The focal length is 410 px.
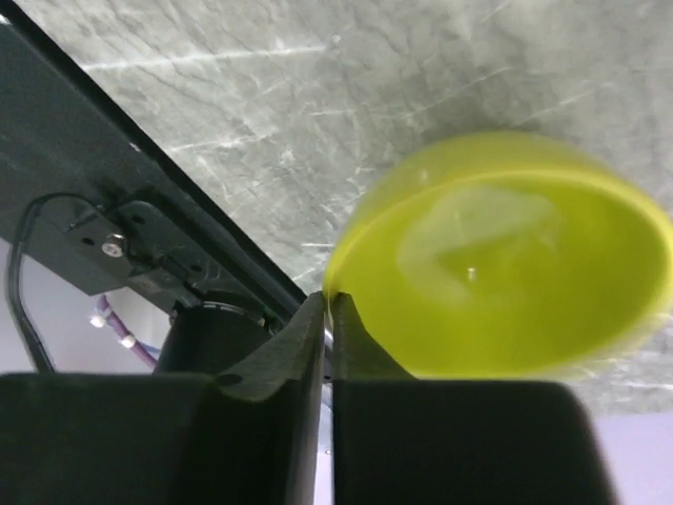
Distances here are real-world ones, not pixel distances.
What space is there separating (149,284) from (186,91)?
0.443 ft

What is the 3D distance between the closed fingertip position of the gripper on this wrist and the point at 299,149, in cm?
6.5

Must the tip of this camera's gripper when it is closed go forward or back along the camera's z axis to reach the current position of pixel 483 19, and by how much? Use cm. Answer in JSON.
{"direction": "back", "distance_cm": 2.3}

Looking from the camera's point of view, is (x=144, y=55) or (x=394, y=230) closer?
(x=144, y=55)

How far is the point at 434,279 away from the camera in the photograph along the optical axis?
0.629 ft

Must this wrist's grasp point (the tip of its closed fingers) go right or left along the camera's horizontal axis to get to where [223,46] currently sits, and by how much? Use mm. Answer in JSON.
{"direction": "left", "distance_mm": 36}

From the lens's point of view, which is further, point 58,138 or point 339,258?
point 58,138

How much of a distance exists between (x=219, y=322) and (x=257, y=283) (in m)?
0.031

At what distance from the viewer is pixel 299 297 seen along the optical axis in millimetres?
255

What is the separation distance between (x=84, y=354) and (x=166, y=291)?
15.4 centimetres

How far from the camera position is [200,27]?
13.7cm

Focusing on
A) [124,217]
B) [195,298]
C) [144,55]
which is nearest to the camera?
[144,55]

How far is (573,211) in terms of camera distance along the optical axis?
15.6 centimetres

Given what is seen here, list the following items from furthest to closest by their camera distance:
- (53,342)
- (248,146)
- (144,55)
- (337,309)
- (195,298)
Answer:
(53,342) → (195,298) → (248,146) → (144,55) → (337,309)

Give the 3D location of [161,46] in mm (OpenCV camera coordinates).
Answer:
(-64, -71, 143)

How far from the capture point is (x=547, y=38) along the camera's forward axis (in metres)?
0.129

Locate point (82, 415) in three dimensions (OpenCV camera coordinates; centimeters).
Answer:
(-2.0, 1.3, 3.2)

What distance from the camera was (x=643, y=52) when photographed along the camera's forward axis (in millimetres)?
129

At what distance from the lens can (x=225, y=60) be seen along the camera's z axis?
0.144 m

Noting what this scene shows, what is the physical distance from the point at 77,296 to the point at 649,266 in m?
0.321

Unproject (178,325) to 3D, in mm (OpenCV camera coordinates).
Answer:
(-94, 43, 233)

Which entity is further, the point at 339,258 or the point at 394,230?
the point at 394,230

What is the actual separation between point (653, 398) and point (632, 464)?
0.074 meters

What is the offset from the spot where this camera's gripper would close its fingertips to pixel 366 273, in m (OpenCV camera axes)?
(0.015, -0.009, 0.026)

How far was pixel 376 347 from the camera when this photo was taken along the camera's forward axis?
0.304 ft

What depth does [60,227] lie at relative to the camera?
0.217 m

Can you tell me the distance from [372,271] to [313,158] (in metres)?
0.054
